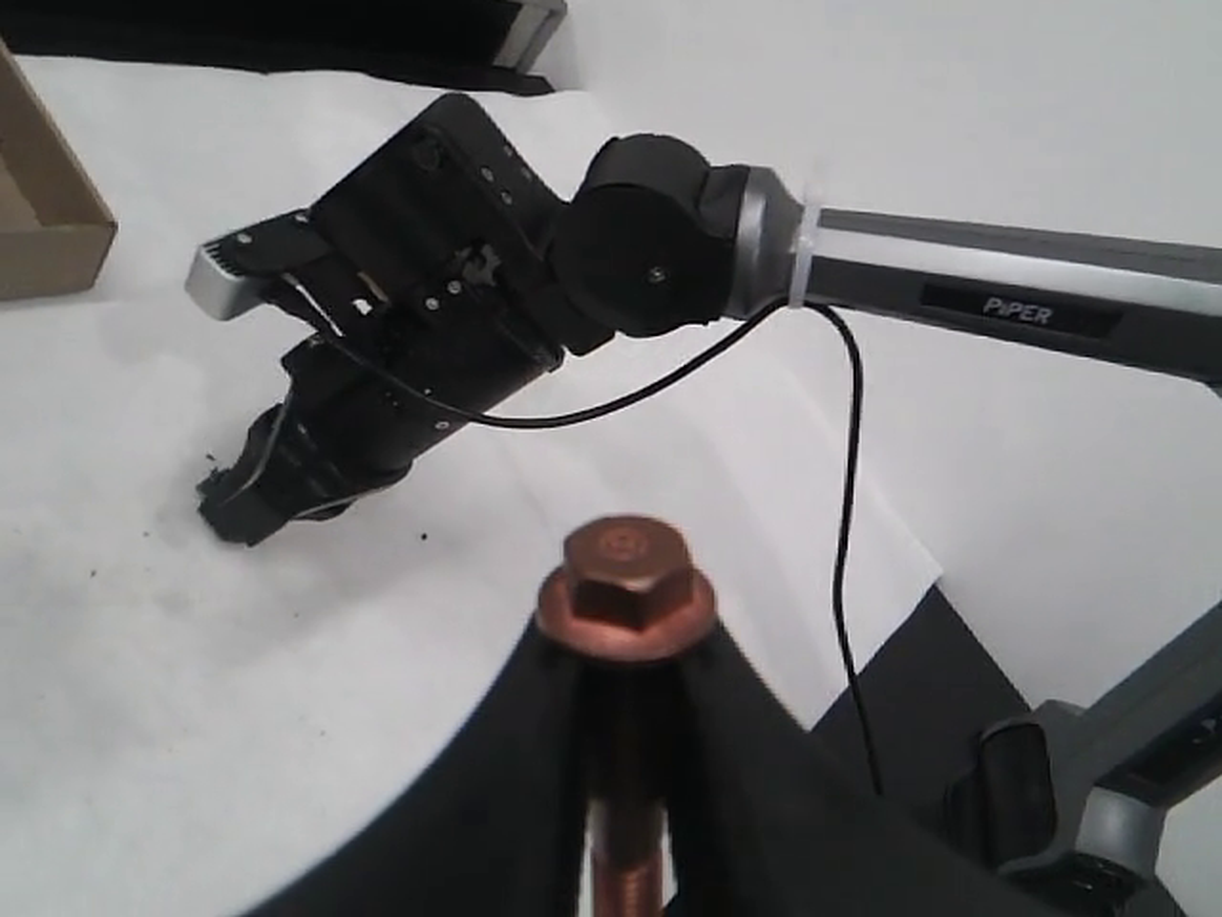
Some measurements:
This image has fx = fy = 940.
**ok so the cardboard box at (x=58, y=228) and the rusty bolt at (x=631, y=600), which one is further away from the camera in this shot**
the cardboard box

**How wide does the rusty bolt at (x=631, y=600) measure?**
1.9 cm, roughly.

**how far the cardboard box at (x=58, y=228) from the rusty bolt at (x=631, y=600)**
The distance is about 44.0 cm.

